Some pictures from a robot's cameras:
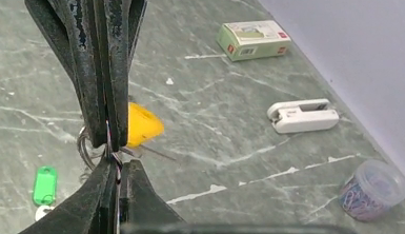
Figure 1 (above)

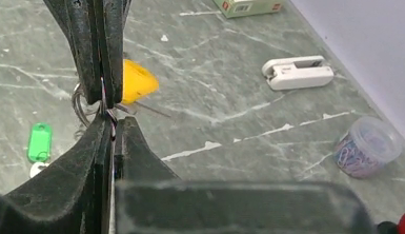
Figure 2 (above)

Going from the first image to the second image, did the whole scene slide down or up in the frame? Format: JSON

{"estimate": "up"}

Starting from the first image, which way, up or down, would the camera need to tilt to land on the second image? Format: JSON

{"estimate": "down"}

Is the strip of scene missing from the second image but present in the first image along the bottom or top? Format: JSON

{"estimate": "top"}

